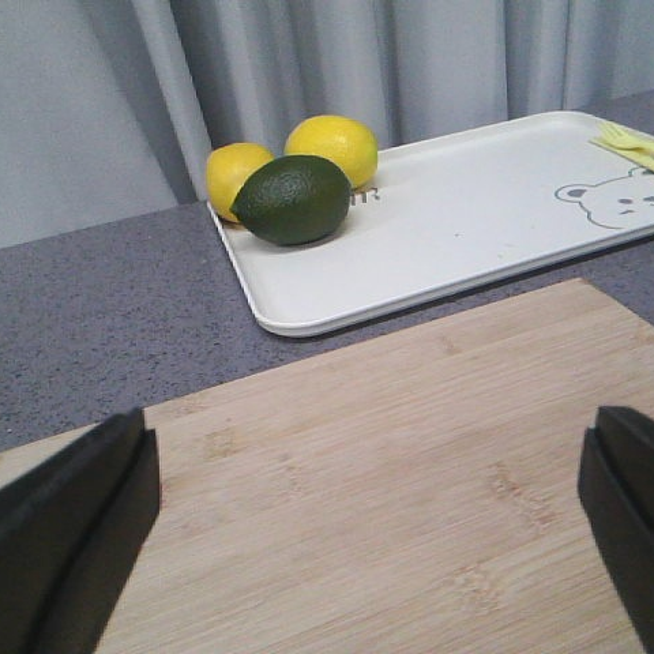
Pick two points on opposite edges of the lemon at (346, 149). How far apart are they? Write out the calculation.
True size ≈ 7.4 cm
Endpoints: (298, 125), (376, 164)
Apparent size = √((376 − 298)² + (164 − 125)²) = 87 px
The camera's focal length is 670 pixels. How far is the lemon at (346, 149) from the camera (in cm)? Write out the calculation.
Depth = focal length × true size ÷ apparent size = 670 × 7.4 ÷ 87 = 57.0 cm
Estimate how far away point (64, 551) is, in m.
0.079
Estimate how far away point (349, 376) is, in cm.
33.4
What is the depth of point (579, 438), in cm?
27.7
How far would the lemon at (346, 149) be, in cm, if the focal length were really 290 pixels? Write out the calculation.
Depth = focal length × true size ÷ apparent size = 290 × 7.4 ÷ 87 = 24.7 cm
